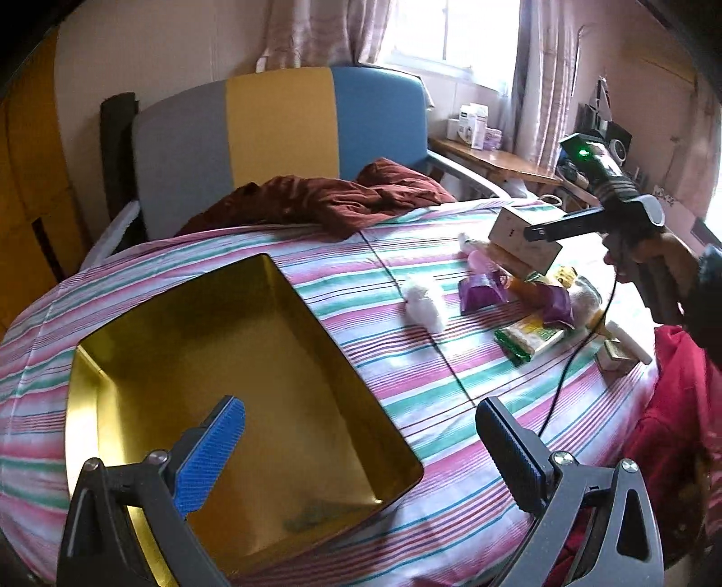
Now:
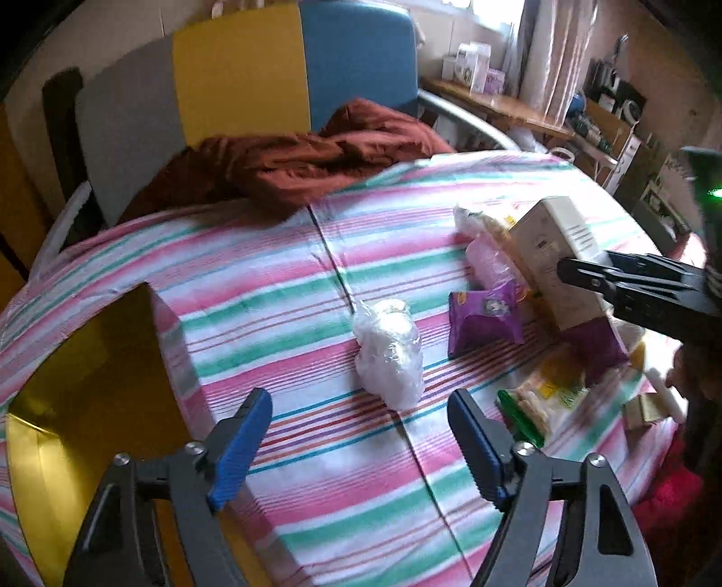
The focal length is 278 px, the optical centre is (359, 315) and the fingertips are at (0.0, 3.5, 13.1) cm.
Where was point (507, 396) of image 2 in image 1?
[501, 333]
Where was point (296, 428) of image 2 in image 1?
[370, 344]
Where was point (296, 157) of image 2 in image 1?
[351, 197]
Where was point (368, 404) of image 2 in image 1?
[415, 333]
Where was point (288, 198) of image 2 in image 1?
[351, 223]
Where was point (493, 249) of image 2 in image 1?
[485, 257]
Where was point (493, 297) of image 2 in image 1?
[486, 277]
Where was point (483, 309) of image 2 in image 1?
[480, 283]
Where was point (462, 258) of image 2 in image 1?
[466, 266]
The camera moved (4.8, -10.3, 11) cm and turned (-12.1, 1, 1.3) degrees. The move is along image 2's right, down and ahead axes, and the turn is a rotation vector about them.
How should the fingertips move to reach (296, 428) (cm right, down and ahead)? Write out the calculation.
Match in image 1: (370, 344)
Lens distortion: small
With the camera's turn undone = (370, 344) rotated by (12.1, -1, -1.3) degrees = (365, 285)
Parallax in y = 285 - 428 = -143 px
Pixels from centre = 285 - 315 = -30 px
Depth = (focal length * move down - pixels from centre * move ahead) / parallax = (278 * (-10.3) - (-30) * 11) / (-143) = (-2863.4 - (-330)) / (-143) = -2533.4 / (-143) = 17.7 cm
Right of the camera ≈ -4.3 cm
Down from the camera ≈ 7.7 cm
Offset = (right, down, depth) - fingertips = (-4.3, 7.7, 17.7) - (0.0, 3.5, 13.1) = (-4.3, 4.2, 4.6) cm
Between the fingers? no
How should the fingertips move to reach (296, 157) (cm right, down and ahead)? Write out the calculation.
Match in image 1: (351, 197)
Lens distortion: too large to triangulate
Estimated depth ≈ 27.5 cm
Right of the camera ≈ -7.2 cm
Down from the camera ≈ -18.1 cm
Offset = (right, down, depth) - fingertips = (-7.2, -18.1, 27.5) - (0.0, 3.5, 13.1) = (-7.2, -21.6, 14.4) cm
Between the fingers? no
